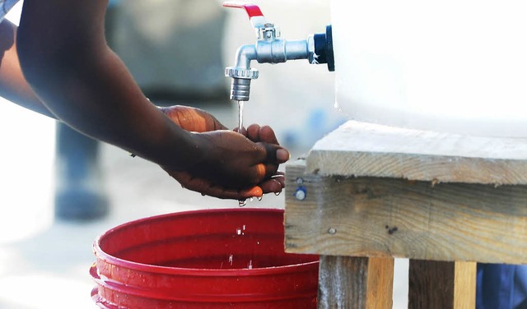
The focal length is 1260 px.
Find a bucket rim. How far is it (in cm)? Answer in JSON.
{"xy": [194, 270], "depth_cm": 147.4}
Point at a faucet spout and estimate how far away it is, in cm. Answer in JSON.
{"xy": [242, 73], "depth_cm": 164.8}
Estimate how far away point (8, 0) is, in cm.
148.0
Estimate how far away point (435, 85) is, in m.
1.371
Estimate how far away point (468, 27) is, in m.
1.343
